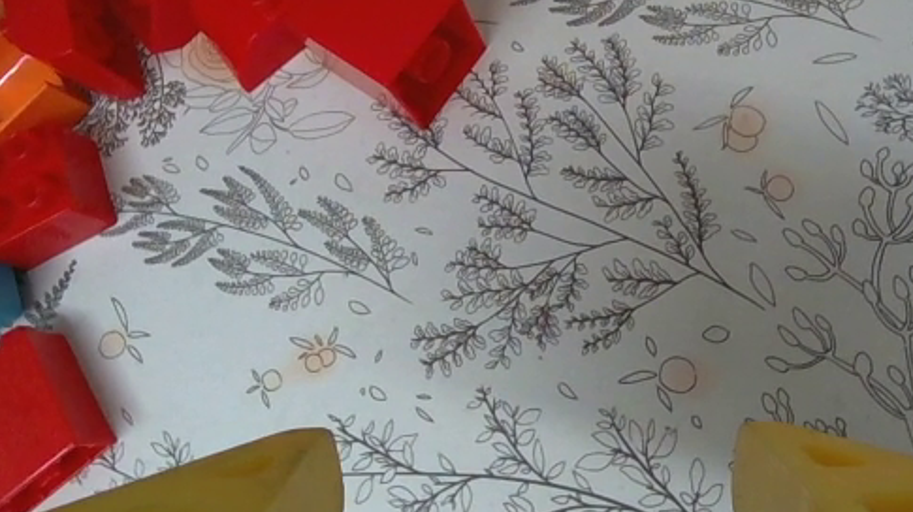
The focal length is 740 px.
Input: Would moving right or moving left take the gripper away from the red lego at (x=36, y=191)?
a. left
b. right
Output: b. right
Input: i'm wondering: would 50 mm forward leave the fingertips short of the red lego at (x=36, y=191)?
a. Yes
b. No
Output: a. Yes
